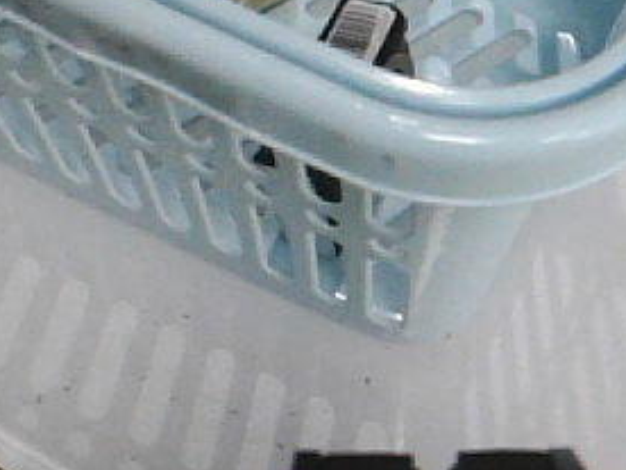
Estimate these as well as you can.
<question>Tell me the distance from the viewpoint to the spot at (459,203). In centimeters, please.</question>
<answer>22.2 centimeters</answer>
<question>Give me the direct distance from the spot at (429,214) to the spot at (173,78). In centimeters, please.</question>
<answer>7.8 centimeters</answer>
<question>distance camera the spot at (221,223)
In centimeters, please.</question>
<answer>36.8 centimeters</answer>
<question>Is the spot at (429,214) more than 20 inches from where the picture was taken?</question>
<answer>no</answer>
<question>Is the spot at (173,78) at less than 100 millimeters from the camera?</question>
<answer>no</answer>
